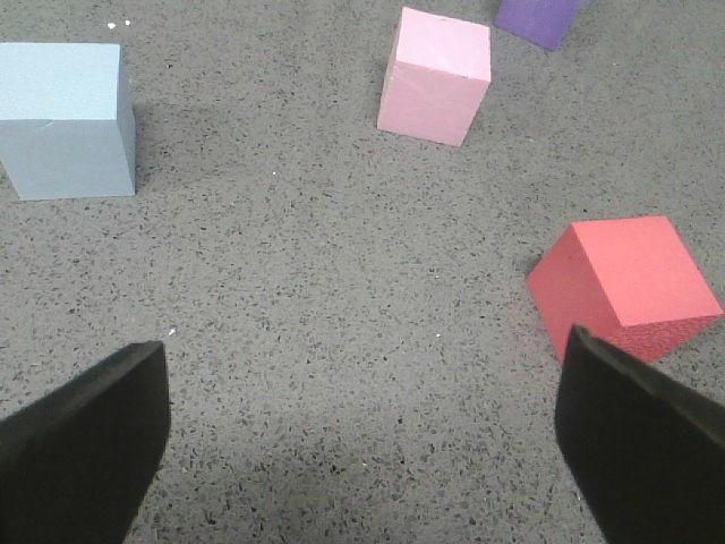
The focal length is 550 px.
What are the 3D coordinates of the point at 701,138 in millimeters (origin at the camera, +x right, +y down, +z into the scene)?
(274, -87, 453)

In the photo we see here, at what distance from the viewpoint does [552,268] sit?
1.033ft

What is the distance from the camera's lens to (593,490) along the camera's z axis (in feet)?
0.290

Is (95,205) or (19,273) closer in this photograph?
(19,273)

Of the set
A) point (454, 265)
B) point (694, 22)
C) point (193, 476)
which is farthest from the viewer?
point (694, 22)

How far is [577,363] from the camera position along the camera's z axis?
0.093 m

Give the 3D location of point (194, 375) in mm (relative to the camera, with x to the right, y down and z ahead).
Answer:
(-83, 63, 274)

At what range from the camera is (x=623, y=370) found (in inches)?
3.26

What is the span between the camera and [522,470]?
0.907 feet

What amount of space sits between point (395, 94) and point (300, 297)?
0.153 m

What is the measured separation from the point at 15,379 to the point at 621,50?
0.523 meters

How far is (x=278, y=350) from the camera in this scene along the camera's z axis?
11.38 inches

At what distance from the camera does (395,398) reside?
0.286m

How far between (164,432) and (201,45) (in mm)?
374

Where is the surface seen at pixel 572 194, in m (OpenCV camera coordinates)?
(0.147, -0.037, 0.392)

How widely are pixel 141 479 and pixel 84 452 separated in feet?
0.058

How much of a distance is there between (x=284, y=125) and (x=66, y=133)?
141 millimetres

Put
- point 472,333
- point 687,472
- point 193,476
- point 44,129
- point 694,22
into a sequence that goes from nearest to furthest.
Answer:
point 687,472
point 193,476
point 44,129
point 472,333
point 694,22

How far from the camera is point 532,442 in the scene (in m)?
0.285

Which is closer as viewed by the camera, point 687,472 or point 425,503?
point 687,472

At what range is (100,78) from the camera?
0.293 m

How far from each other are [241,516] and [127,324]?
0.110m

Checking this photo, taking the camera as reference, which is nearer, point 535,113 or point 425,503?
point 425,503
